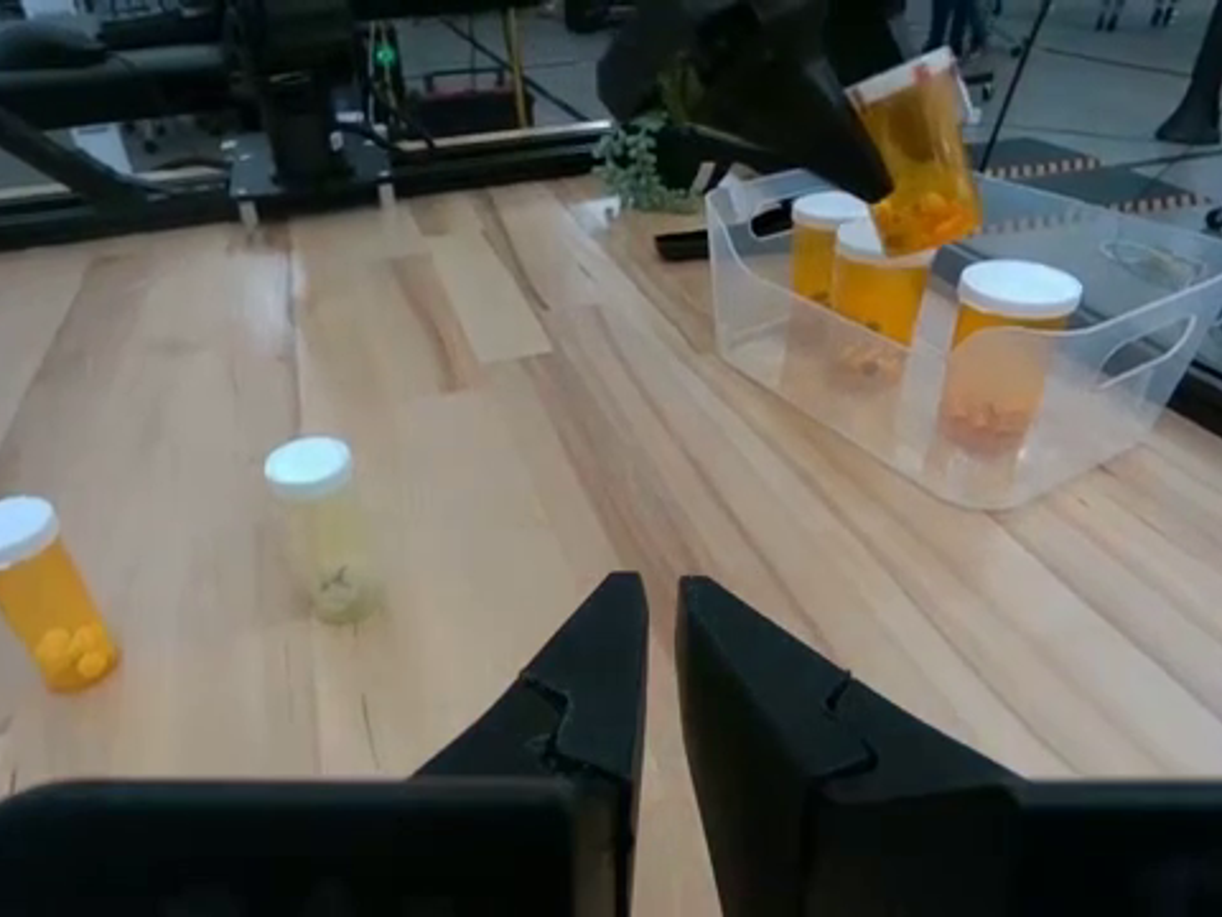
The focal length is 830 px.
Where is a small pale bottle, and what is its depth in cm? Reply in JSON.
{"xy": [309, 462], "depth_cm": 26.7}
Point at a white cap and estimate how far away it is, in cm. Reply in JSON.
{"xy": [3, 533], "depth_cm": 24.0}
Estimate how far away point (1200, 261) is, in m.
0.346
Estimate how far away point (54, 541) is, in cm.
24.7
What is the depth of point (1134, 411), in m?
0.349
